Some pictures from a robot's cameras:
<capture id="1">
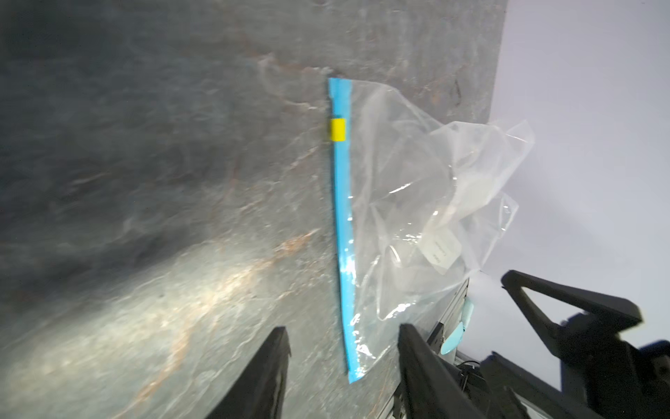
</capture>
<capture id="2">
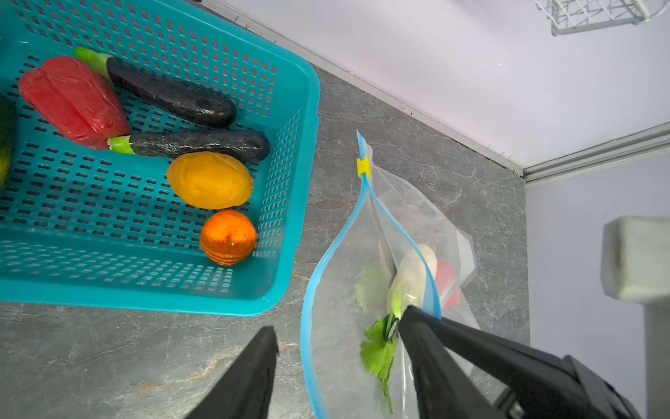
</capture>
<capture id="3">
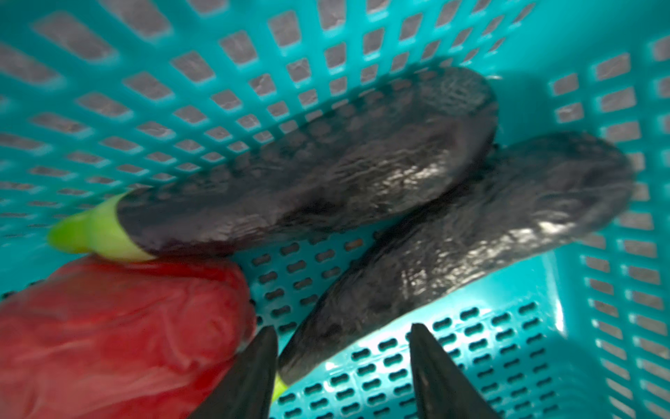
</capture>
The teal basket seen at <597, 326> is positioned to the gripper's right.
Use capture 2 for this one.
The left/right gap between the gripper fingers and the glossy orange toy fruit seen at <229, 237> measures 0.120 m left.
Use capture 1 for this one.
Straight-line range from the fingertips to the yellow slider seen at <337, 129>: 0.119 m.
